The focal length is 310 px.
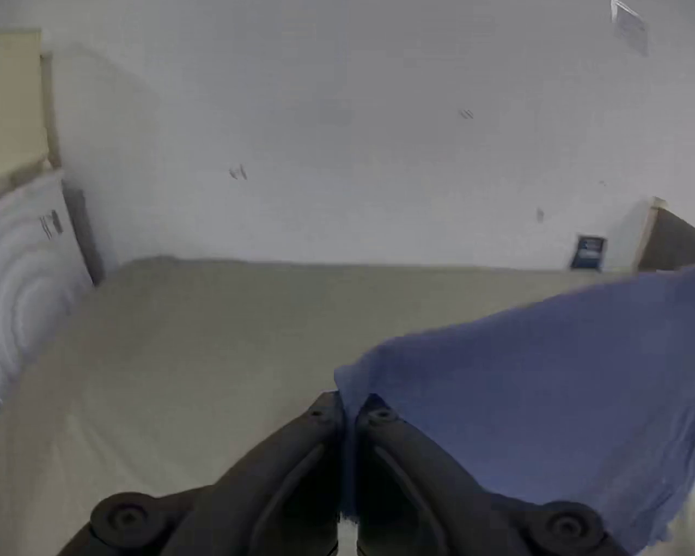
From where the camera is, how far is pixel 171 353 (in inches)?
22.75

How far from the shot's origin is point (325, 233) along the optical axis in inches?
36.58

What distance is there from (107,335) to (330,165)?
2.415 feet

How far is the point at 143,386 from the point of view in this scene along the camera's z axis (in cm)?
49.3

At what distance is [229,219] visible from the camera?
0.896 m

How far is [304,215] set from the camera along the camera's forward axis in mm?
898

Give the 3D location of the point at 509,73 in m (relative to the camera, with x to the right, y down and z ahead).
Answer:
(0.464, -0.582, 0.676)

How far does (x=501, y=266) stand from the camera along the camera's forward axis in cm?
100.0

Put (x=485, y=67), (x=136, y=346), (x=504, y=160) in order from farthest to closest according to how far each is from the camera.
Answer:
(x=504, y=160) > (x=485, y=67) > (x=136, y=346)

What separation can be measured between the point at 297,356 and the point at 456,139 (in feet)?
2.329

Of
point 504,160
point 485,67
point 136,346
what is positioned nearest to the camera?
point 136,346

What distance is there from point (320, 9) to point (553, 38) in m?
0.693

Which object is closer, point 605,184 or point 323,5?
point 323,5

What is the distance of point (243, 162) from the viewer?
80.7 centimetres

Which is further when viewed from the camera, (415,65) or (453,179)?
(453,179)

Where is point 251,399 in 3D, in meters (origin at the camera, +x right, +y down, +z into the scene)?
(-0.170, 0.217, 0.505)

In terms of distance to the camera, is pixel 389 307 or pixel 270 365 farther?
pixel 389 307

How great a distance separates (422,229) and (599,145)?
73.1 centimetres

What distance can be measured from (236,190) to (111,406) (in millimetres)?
658

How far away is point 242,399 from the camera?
0.502 meters

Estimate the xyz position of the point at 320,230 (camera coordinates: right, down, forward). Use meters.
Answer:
(-0.082, -0.145, 0.922)

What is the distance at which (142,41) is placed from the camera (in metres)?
0.582

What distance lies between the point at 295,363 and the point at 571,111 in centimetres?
108.0
